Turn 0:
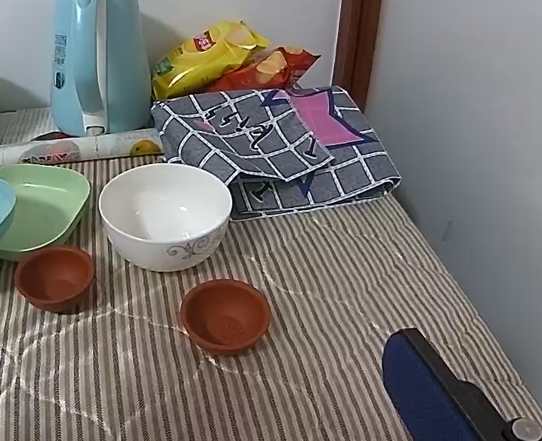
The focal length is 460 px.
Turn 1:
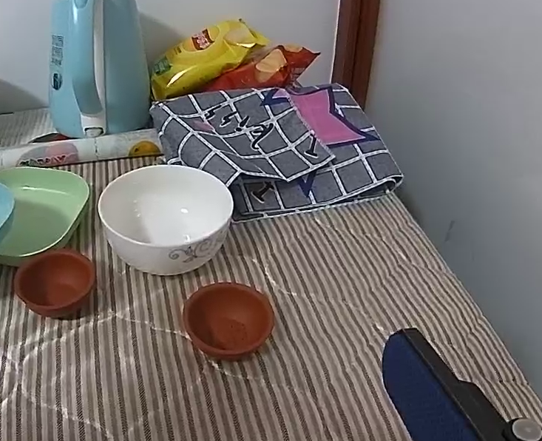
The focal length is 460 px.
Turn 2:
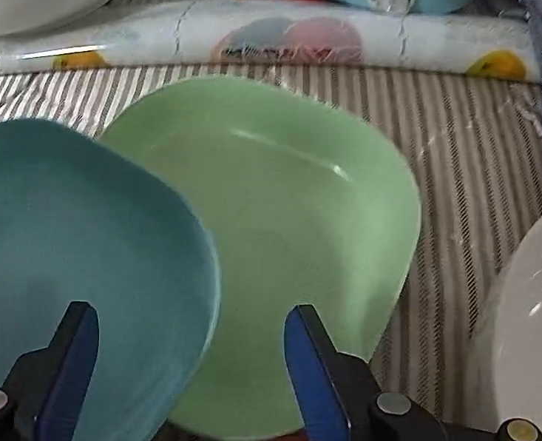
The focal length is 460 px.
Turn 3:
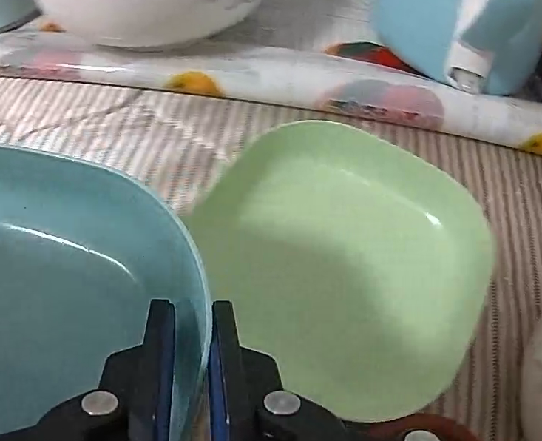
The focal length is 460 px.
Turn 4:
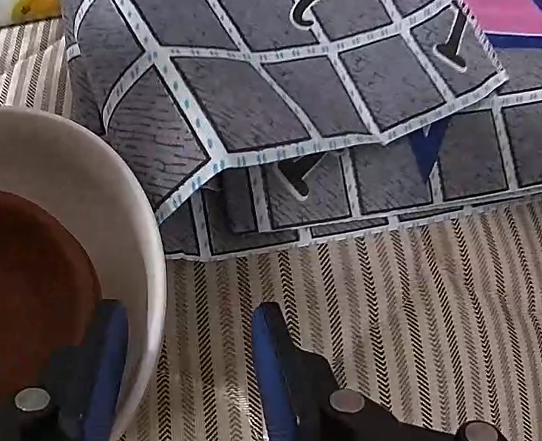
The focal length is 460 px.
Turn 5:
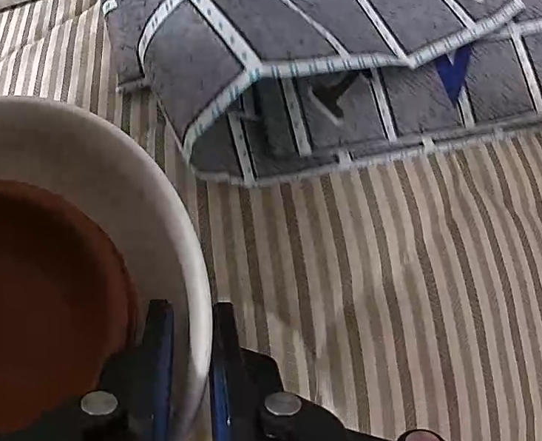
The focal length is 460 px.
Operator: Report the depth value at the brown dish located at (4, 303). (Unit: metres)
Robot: 0.111
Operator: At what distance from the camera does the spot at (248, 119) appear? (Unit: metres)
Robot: 0.174
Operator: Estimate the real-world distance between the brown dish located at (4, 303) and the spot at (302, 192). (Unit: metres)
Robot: 0.114
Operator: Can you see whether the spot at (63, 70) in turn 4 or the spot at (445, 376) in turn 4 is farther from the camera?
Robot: spot at (63, 70) in turn 4
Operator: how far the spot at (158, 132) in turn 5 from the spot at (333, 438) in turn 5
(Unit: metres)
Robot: 0.149
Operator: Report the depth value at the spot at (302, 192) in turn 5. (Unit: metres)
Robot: 0.177
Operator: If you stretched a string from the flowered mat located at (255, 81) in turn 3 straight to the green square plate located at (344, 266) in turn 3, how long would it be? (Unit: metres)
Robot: 0.131
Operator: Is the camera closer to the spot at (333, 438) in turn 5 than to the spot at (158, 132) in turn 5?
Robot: Yes.
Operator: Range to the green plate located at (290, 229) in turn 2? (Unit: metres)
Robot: 0.203
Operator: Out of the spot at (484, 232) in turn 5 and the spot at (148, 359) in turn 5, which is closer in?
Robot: spot at (148, 359) in turn 5
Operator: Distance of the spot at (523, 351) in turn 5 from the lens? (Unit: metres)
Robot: 0.152
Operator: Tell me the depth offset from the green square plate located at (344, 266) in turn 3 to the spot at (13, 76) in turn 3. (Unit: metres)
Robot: 0.064
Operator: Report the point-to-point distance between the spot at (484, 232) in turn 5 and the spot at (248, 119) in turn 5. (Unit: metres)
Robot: 0.106
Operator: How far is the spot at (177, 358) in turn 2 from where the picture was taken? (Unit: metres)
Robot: 0.124
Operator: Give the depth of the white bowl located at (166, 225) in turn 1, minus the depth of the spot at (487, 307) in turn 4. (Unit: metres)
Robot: 0.268
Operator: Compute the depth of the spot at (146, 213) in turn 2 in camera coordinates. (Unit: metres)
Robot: 0.142
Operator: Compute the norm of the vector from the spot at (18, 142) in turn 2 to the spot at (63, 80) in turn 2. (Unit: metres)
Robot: 0.113
